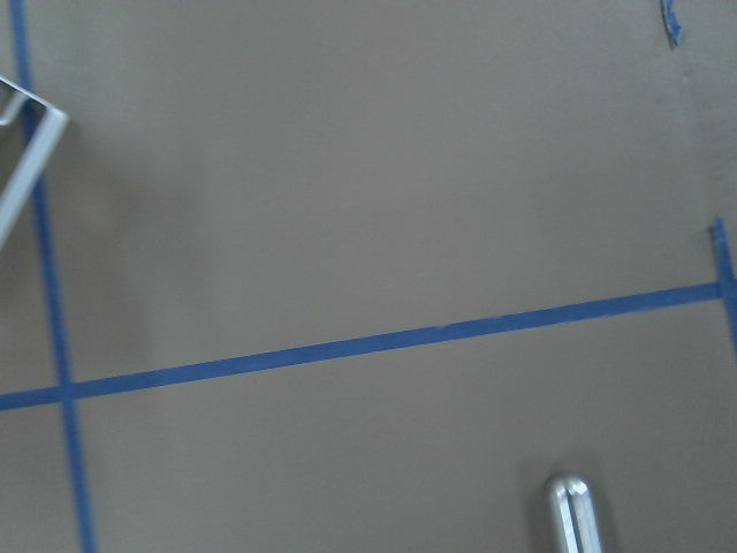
1. What depth would a depth sensor at the camera report for the spot at pixel (x=470, y=491)? Answer in a sentence.
The scene depth at the spot at pixel (x=470, y=491) is 310 millimeters.
2. What depth would a depth sensor at the camera report for the spot at pixel (x=133, y=54)? Answer in a sentence.
The scene depth at the spot at pixel (x=133, y=54) is 343 millimeters.
3. What depth would a depth sensor at the camera report for the spot at pixel (x=598, y=529)? Answer in a sentence.
The scene depth at the spot at pixel (x=598, y=529) is 303 millimeters.
4. What depth would a depth sensor at the camera report for the spot at pixel (x=653, y=521)? Answer in a sentence.
The scene depth at the spot at pixel (x=653, y=521) is 302 millimeters.
5. What depth would a depth sensor at the camera report for the spot at pixel (x=612, y=375)? Answer in a sentence.
The scene depth at the spot at pixel (x=612, y=375) is 309 millimeters.
6. What depth would a depth sensor at the camera report for the spot at pixel (x=38, y=285)? Answer in a sentence.
The scene depth at the spot at pixel (x=38, y=285) is 336 millimeters.
7. How far is the spot at pixel (x=673, y=504) from me, looking through this camera? Answer in a sentence.
The camera is separated from the spot at pixel (x=673, y=504) by 302 millimeters.
